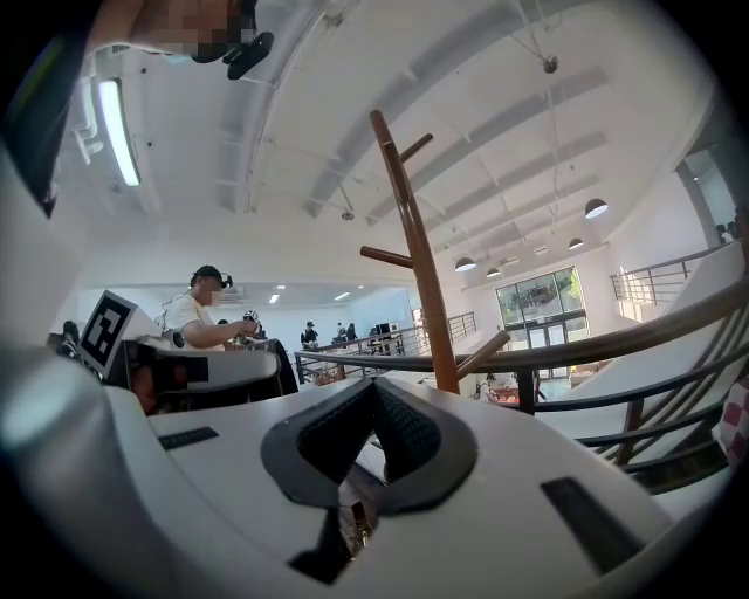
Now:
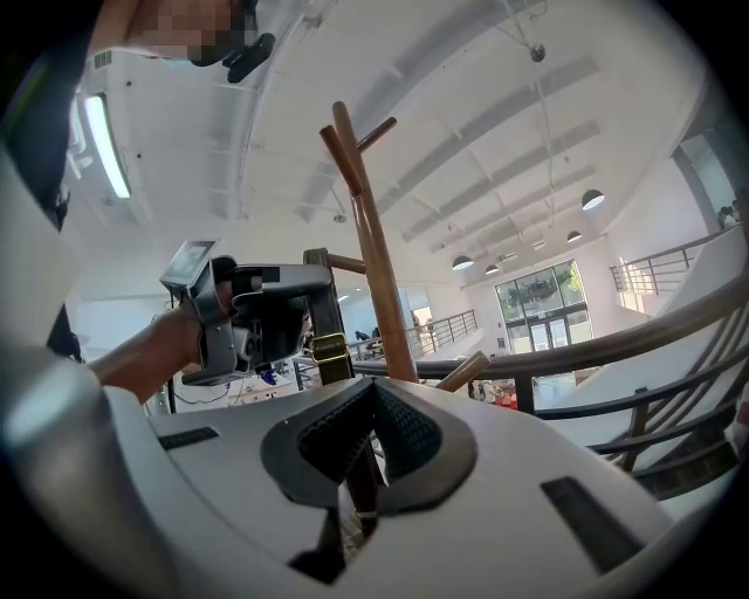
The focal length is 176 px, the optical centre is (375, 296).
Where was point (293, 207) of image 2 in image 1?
[300, 202]
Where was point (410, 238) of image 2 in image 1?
hidden
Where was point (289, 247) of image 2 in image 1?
[295, 242]
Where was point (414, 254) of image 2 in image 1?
hidden
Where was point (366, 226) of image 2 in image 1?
[413, 226]
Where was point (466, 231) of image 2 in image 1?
[470, 233]
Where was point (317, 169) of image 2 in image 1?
[327, 165]
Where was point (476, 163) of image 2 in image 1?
[483, 167]
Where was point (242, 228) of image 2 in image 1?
[249, 221]
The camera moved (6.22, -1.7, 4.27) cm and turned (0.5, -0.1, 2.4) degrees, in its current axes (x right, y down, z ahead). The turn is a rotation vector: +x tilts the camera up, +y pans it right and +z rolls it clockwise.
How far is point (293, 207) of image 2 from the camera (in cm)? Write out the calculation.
In image 1: (300, 202)
Lens distortion: too large to triangulate
Depth ≈ 292.3 cm
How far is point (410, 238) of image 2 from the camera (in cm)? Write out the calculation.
In image 1: hidden, so can't triangulate
Depth ≈ 493.9 cm
